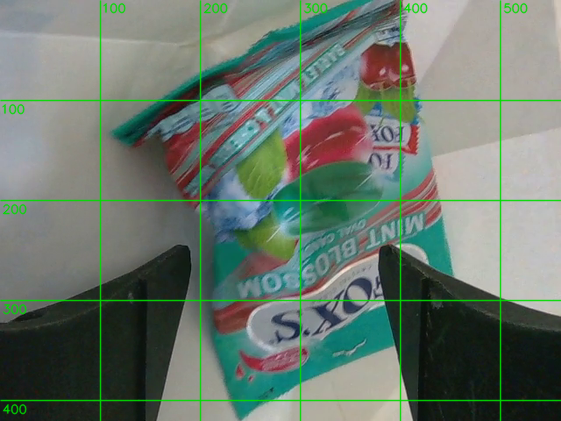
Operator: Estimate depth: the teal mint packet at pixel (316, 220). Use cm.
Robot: 13.7 cm
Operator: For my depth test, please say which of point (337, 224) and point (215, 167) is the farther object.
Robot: point (337, 224)
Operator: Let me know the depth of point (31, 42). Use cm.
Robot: 11.7 cm
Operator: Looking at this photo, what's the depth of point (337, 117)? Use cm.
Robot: 13.3 cm
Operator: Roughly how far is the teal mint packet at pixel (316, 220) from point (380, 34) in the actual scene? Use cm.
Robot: 7.8 cm
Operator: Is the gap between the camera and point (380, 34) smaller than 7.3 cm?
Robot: no
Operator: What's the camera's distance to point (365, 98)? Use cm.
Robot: 13.7 cm
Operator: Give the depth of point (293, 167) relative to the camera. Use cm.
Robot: 12.6 cm
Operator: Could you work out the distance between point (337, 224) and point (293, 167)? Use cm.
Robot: 3.2 cm
